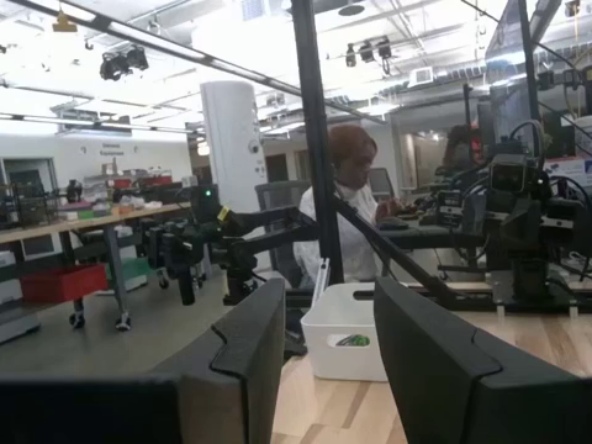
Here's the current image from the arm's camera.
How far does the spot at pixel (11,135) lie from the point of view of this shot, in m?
Around 4.63 meters

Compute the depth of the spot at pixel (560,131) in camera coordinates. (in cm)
Around 136 centimeters

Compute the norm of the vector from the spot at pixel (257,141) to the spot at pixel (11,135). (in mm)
Around 2881 millimeters

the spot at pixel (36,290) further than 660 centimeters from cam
No

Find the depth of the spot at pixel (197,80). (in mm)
Around 4949 millimeters

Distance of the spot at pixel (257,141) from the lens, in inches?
Around 181 inches

